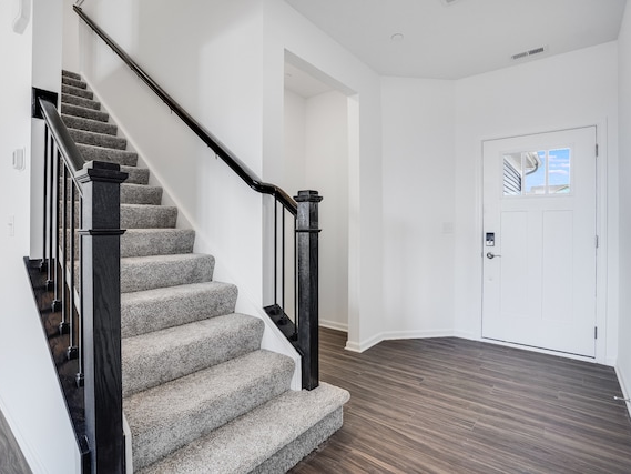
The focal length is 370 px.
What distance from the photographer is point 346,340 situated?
3.81m

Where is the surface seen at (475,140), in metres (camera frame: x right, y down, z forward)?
(1.64, -0.99, 3.84)

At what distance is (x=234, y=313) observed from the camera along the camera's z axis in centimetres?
248

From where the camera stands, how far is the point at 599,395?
2.61 metres

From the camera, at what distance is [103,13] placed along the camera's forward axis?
4106 mm

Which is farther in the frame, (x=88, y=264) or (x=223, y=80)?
(x=223, y=80)

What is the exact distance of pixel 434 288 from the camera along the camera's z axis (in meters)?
3.93

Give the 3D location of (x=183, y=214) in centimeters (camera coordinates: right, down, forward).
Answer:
(-108, -18, 300)

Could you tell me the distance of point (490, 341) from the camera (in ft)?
12.3

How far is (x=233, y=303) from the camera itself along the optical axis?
8.21 feet

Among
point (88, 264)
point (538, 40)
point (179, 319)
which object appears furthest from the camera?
point (538, 40)

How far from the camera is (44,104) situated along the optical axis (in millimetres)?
1710

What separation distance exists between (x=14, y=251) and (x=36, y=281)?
411 millimetres

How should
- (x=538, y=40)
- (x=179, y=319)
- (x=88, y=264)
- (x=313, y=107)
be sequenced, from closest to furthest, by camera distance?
(x=88, y=264)
(x=179, y=319)
(x=538, y=40)
(x=313, y=107)

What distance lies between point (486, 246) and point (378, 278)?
3.74ft

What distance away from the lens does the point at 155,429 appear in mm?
1458

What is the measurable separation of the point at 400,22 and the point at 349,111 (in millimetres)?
853

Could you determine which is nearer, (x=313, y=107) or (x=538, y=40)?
(x=538, y=40)

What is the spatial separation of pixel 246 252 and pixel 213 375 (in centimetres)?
85

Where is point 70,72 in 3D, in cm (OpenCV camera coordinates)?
(-296, -198, 439)

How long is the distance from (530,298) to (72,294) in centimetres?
370

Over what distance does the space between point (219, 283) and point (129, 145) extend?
1.94 metres

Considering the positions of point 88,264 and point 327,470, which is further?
point 327,470
